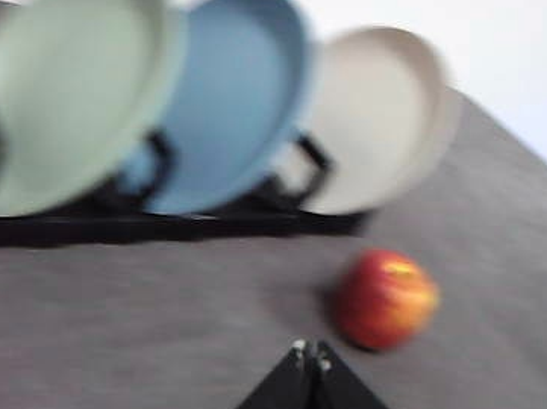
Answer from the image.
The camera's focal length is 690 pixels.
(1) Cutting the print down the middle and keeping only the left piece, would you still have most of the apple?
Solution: no
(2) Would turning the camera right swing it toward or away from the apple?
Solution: toward
